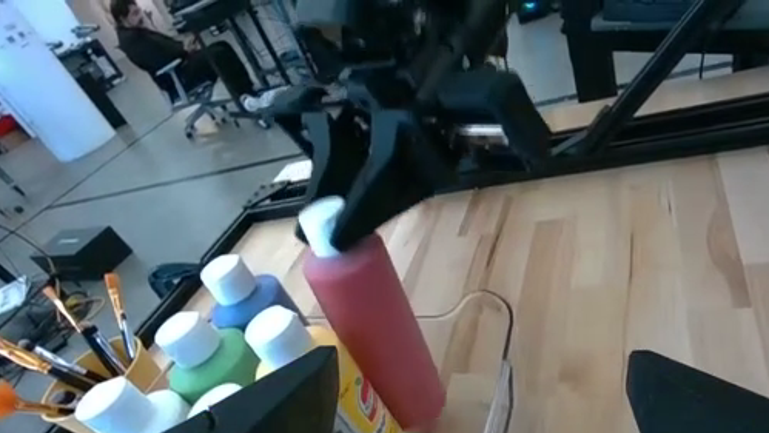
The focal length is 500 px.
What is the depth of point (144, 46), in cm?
400.5
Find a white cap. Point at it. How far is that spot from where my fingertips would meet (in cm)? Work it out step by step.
Where the fingertips would meet: pixel (485, 369), depth ≈ 11.0 cm
White cap: pixel (227, 276), depth ≈ 30.7 cm
Ahead = object depth - fingertip depth = 30.7 - 11.0 = 19.7 cm
Right of the fingertips ≈ -14.1 cm
Down from the fingertips ≈ -2.2 cm
Total distance = sqrt(ahead^2 + right^2 + down^2) = sqrt(19.7^2 + (-14.1)^2 + (-2.2)^2) = 24.3 cm
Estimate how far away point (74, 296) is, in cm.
290.6
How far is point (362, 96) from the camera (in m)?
0.284
